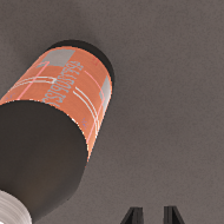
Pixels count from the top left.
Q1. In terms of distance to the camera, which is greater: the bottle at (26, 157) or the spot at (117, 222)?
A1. spot at (117, 222)

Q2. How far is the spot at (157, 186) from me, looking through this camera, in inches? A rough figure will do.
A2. 13

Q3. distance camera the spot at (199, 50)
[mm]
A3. 266

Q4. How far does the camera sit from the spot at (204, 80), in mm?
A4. 275

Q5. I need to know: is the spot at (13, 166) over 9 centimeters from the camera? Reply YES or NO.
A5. YES.

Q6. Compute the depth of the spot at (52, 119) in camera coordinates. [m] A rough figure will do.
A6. 0.19

